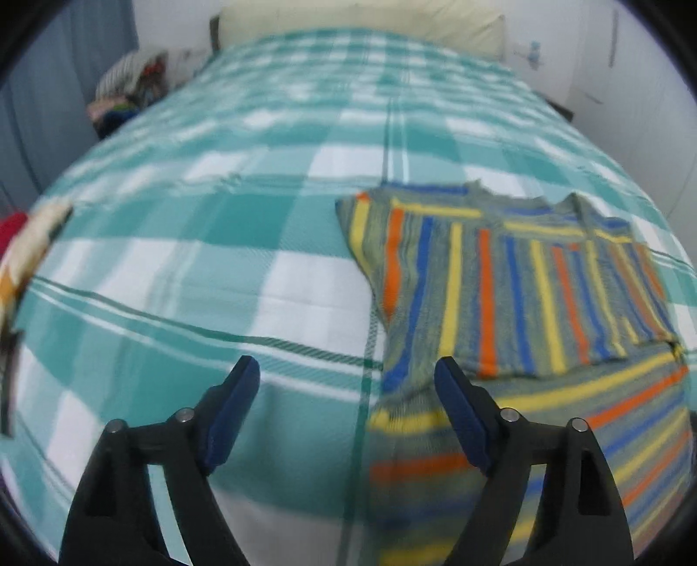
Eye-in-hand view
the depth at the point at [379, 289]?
16.5 centimeters

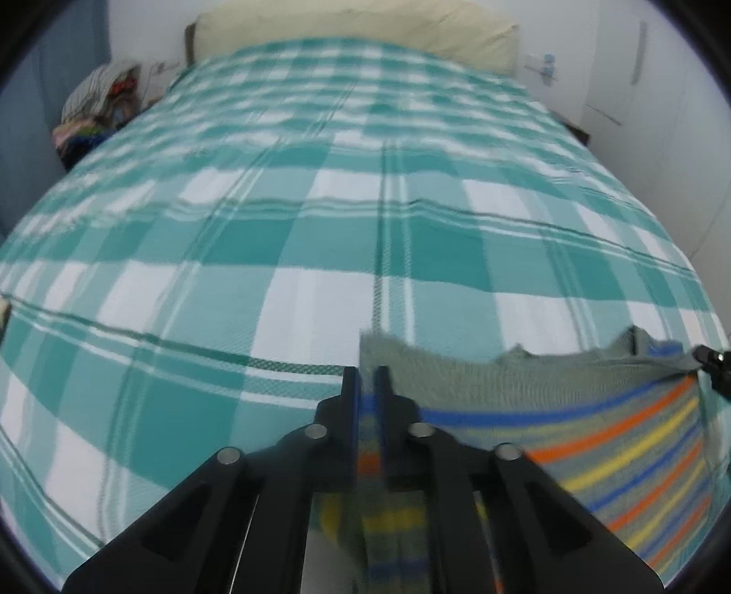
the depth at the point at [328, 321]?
17.8 centimeters

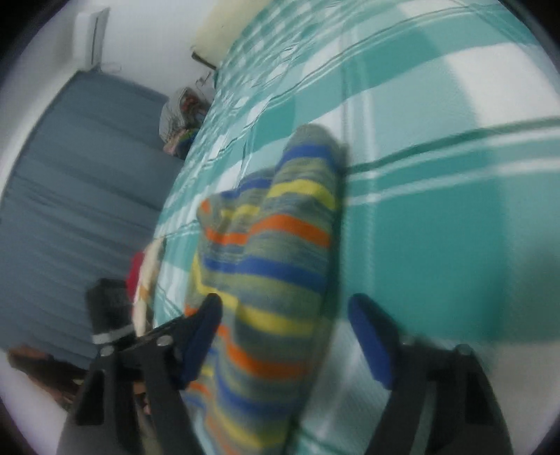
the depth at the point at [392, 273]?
8.7 centimeters

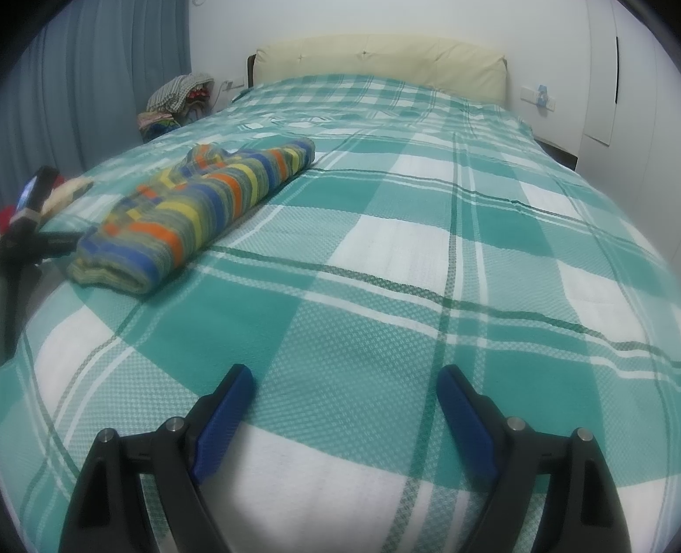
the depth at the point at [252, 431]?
8.5 centimeters

